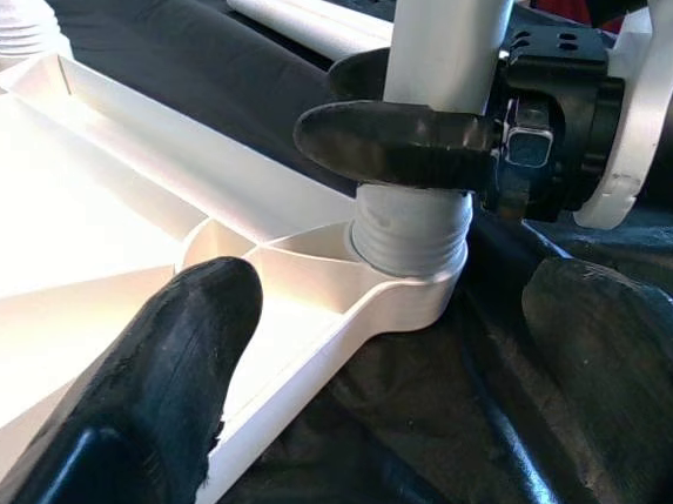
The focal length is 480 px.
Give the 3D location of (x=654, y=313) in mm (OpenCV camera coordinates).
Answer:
(47, 9, 68)

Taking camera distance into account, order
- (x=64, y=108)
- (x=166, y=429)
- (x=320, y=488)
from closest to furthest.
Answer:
1. (x=166, y=429)
2. (x=320, y=488)
3. (x=64, y=108)

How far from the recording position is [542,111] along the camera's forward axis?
133 millimetres

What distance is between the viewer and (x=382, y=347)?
20.0cm

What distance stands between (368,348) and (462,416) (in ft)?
0.15

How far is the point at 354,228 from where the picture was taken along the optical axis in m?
0.19

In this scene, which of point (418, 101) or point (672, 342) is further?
point (418, 101)

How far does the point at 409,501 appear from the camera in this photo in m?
0.16

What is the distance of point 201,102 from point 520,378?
0.28m

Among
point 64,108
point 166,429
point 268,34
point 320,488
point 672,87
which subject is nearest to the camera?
point 166,429

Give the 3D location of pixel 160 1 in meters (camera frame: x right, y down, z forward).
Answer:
(-0.180, -0.257, 0.485)

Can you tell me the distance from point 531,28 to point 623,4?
3.3cm

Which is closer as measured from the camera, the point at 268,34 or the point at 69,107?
the point at 69,107

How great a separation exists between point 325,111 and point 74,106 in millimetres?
261

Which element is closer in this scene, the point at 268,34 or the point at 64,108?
the point at 64,108

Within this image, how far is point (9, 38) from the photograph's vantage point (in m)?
0.33

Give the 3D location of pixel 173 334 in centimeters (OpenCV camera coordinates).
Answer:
(-2.3, 1.2, 6.9)

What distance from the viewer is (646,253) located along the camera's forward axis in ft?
0.81

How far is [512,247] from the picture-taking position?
0.23 m

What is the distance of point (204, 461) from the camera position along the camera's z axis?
0.253 ft

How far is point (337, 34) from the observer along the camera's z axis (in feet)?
1.30

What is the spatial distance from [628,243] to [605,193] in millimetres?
141
